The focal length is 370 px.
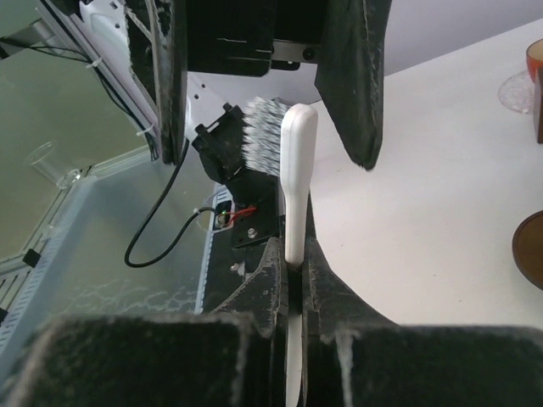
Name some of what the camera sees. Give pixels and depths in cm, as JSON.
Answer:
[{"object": "dark brown oval tray", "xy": [536, 254], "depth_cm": 31.4}]

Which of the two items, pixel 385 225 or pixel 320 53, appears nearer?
pixel 320 53

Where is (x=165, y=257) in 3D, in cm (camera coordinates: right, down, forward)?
(-16.2, 8.2, 57.4)

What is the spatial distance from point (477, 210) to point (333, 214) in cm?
18.0

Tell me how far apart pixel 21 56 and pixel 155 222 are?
1.462 ft

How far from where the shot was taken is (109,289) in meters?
0.578

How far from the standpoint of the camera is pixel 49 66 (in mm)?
766

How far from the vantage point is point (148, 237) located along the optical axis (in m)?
0.631

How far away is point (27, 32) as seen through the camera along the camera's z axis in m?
0.705

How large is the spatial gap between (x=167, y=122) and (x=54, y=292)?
0.652 meters

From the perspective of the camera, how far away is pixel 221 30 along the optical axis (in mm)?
159

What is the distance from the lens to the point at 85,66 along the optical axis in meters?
0.759

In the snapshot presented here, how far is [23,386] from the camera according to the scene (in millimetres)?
32

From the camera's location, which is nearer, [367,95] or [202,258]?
[367,95]

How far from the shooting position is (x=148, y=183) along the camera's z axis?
0.775 meters

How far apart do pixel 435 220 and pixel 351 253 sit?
107 mm

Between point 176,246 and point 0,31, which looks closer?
point 176,246

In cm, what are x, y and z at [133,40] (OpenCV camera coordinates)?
(-5.5, -6.6, 15.2)
